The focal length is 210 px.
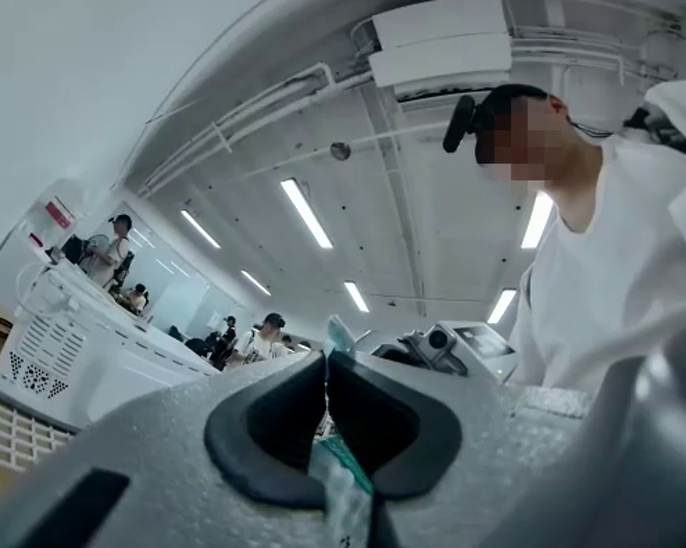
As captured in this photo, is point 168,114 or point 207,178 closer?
point 168,114

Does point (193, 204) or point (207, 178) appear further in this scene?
point (193, 204)

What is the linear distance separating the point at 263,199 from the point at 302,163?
4.328 feet

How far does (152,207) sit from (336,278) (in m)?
5.030

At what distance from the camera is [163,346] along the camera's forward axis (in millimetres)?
354

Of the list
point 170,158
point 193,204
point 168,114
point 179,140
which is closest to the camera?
point 168,114

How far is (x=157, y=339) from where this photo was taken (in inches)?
14.85

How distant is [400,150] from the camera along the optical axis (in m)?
2.185

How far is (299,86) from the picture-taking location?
1.223 m

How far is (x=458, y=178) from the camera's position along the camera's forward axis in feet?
7.487

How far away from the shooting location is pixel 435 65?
3.162ft

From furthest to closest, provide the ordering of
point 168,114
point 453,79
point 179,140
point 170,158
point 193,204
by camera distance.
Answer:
point 193,204, point 179,140, point 170,158, point 168,114, point 453,79

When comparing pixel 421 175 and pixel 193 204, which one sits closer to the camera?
pixel 421 175

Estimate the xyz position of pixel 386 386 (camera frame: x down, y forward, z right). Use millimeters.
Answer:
(46, 81, 18)

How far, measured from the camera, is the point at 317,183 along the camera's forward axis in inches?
123.52

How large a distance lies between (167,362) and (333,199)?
130.85 inches

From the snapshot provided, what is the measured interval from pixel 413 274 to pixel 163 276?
5.793 meters

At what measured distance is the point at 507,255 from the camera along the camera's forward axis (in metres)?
2.999

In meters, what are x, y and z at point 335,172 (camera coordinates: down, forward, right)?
(-1.502, 2.873, -0.099)

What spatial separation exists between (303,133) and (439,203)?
211.6cm

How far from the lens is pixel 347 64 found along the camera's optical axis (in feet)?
4.361

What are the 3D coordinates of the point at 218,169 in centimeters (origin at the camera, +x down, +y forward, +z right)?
(-202.1, 338.7, -244.7)

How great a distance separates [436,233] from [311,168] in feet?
7.203
